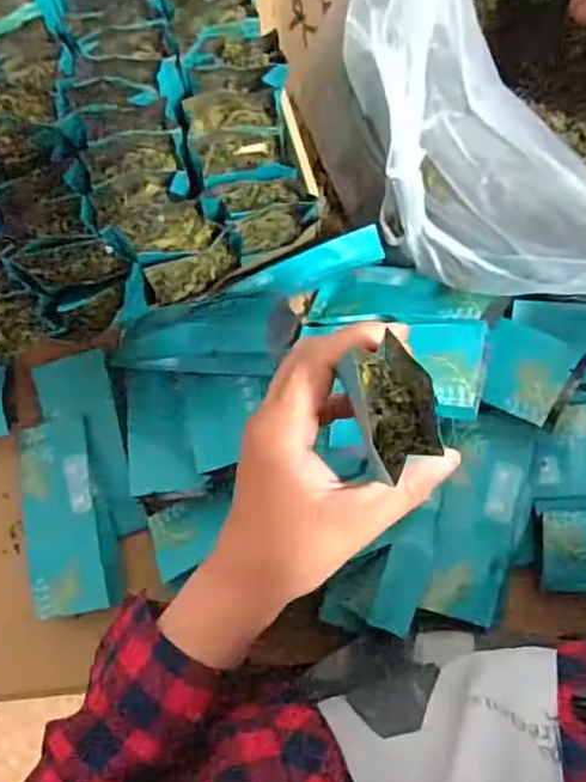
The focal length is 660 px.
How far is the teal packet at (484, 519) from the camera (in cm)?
42.8
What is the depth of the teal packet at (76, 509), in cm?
45.8
